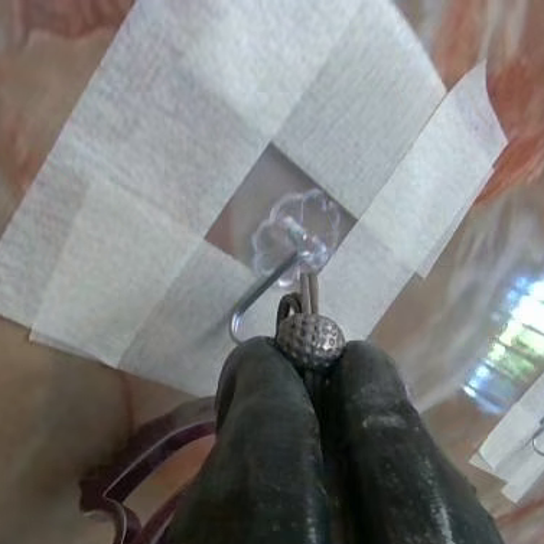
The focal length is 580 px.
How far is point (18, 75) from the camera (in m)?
0.082
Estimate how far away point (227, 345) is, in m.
0.132
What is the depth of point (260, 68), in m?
0.098
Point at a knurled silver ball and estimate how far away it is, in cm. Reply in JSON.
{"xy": [309, 338], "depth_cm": 11.3}
